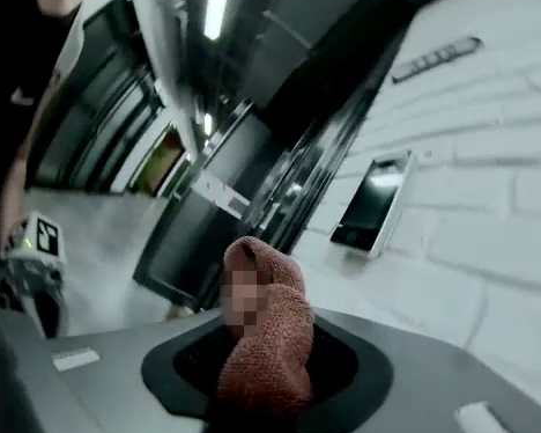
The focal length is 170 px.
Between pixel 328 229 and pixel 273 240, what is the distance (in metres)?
0.12

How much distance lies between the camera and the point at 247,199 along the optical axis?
2.15 m

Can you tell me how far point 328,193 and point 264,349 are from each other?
333 mm

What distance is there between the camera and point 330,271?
0.785ft

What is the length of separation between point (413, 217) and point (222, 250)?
208.7 cm

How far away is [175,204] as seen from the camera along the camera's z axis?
1.83 metres

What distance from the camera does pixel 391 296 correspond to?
14.6 cm

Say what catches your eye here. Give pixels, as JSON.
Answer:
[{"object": "bunched cloth", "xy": [268, 327]}]

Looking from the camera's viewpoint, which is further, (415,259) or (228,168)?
(228,168)

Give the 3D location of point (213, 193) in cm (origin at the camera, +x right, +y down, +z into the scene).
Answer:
(-66.3, -26.4, 197.4)

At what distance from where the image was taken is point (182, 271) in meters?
1.92

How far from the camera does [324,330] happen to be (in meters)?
0.07

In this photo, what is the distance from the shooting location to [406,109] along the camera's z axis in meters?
0.27

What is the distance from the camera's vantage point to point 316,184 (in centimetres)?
36.8

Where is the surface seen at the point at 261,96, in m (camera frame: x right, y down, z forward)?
(-0.143, -1.943, 2.539)

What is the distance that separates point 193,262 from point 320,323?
7.102 ft

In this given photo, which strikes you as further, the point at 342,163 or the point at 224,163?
the point at 224,163

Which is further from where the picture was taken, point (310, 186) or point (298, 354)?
point (310, 186)
